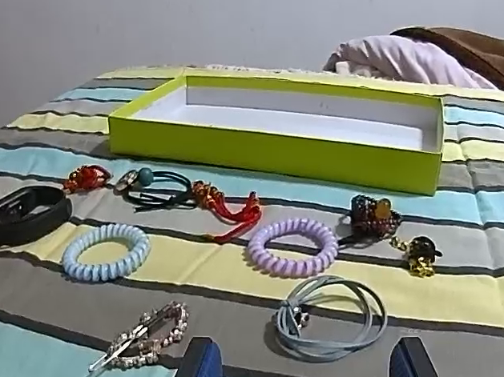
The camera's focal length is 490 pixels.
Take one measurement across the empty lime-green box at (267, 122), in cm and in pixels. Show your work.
Physical size ≈ 29.8 cm
Opposite edges: (125, 106), (443, 142)
Size in the image = √((443 − 125)² + (142 − 106)²) = 320 px
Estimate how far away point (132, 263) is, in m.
0.267
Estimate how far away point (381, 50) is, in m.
0.845
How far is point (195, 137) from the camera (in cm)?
37.6
